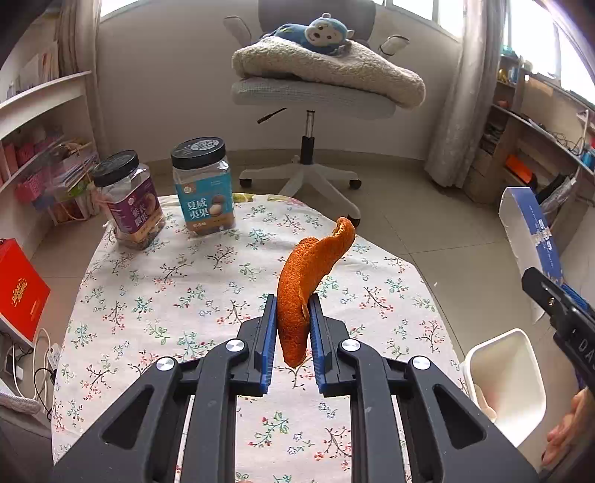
how much behind the orange peel at (305, 282) is the point at (325, 80)
Round it. -> 37 cm
What is the depth value of the point at (216, 135)? Round it. -> 109 cm
I'm trying to figure out if the point at (295, 408) or the point at (264, 131) is closer to the camera. Which? -> the point at (295, 408)
